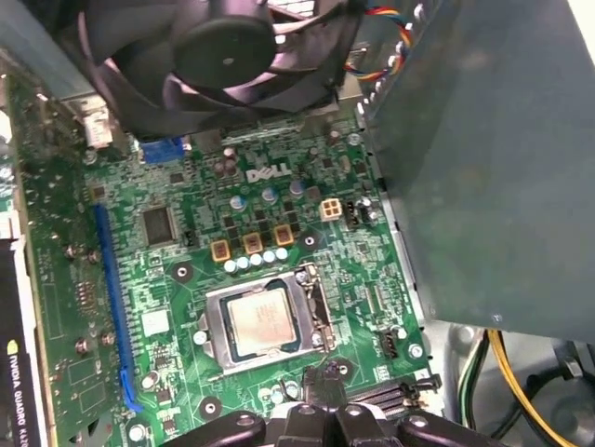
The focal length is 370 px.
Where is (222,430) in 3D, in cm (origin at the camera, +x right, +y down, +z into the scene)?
(-1.9, 5.1, 9.3)

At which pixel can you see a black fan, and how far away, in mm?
[224, 47], 122 mm

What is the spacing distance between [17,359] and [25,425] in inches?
0.88

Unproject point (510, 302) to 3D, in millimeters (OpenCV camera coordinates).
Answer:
(83, 29, 142)

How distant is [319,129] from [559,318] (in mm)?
152

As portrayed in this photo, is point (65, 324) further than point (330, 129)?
No

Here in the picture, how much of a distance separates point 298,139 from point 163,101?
0.10 meters

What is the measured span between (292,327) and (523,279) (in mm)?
117

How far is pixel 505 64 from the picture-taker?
117 millimetres

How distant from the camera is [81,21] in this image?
106 millimetres

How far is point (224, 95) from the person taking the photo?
0.16 m

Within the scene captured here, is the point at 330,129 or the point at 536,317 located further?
the point at 330,129

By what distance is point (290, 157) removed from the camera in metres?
0.23

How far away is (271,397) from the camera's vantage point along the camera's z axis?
0.20 metres

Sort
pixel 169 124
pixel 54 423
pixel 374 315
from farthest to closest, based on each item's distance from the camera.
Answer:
pixel 374 315, pixel 169 124, pixel 54 423

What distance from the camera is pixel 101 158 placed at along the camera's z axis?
0.21 metres

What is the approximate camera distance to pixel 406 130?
0.19m

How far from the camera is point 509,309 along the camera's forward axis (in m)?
0.14

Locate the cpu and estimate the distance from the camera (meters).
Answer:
(261, 321), 0.201 meters
